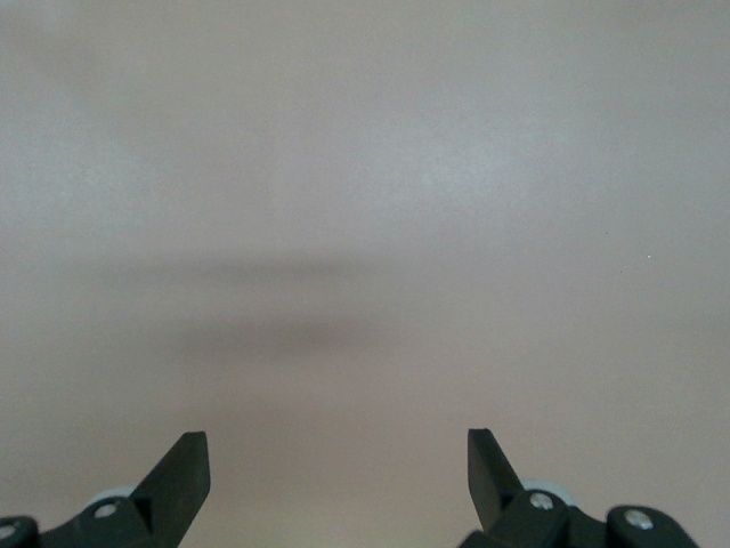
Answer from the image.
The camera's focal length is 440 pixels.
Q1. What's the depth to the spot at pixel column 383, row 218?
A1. Somewhere near 22.8in.

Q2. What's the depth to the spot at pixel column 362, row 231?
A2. Somewhere near 23.0in.

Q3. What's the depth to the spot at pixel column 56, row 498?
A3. Somewhere near 25.9in.

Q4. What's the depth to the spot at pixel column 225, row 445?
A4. Somewhere near 25.0in.

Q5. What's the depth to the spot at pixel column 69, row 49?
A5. Somewhere near 22.0in.

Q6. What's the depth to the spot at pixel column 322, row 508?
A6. Somewhere near 25.4in.

